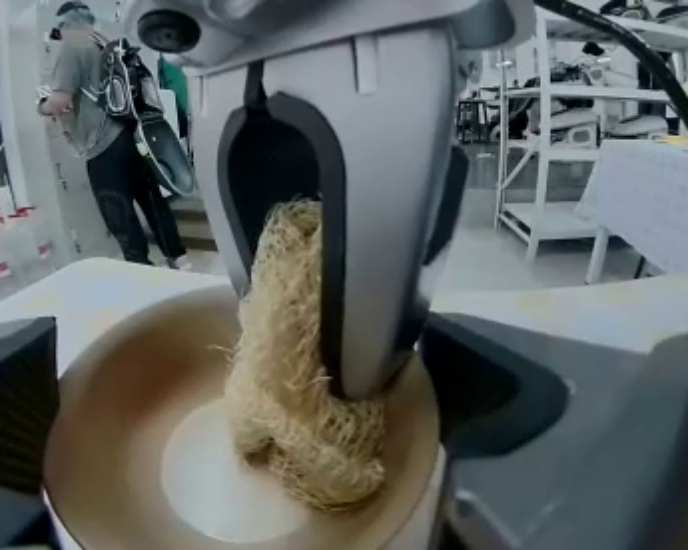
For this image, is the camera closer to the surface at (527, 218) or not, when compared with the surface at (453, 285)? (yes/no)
no

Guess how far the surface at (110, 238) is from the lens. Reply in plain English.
The camera is 181cm from the surface at (110, 238).

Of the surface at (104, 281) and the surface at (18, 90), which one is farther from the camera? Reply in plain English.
The surface at (18, 90) is more distant.

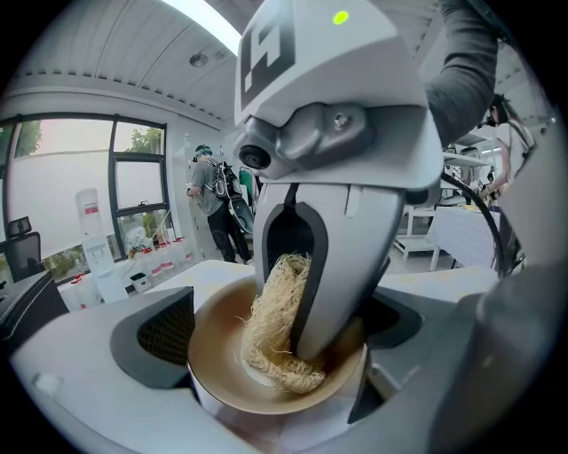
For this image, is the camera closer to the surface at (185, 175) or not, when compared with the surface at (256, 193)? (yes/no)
yes

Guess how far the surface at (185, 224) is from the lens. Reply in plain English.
The camera is 184cm from the surface at (185, 224).

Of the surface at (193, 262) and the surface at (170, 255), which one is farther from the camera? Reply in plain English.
The surface at (193, 262) is more distant.

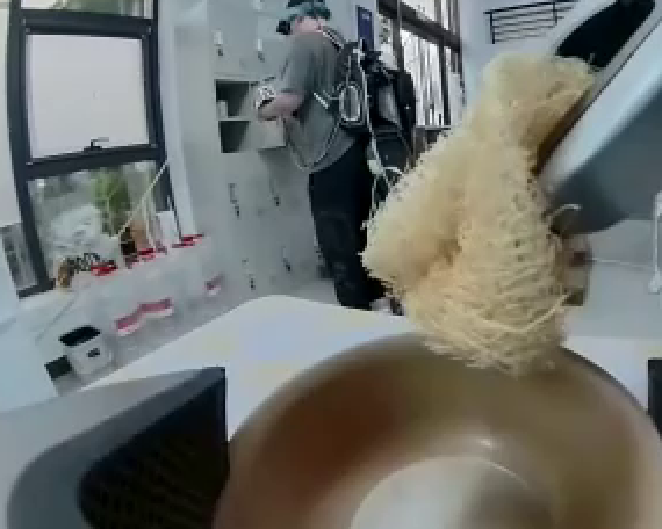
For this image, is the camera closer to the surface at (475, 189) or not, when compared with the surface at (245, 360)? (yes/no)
yes

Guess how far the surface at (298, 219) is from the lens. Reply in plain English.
The camera is 247cm from the surface at (298, 219).

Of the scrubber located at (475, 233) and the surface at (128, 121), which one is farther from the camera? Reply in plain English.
The surface at (128, 121) is more distant.

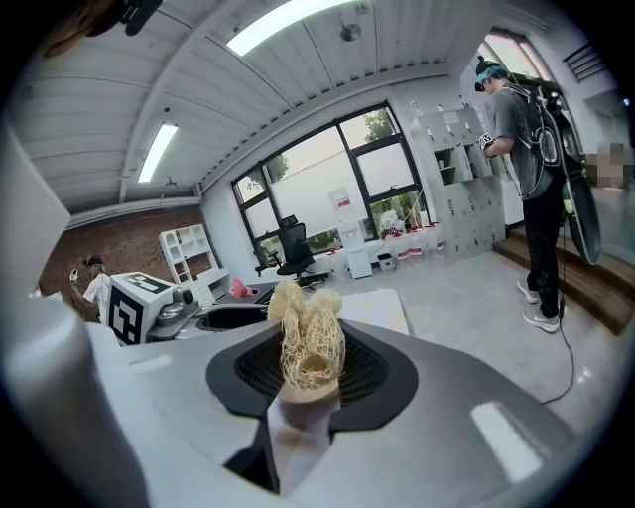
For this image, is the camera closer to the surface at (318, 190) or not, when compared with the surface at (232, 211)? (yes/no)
yes

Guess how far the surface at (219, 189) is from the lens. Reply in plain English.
The camera is 301cm from the surface at (219, 189).

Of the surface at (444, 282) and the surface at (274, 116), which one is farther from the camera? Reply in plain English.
The surface at (274, 116) is more distant.

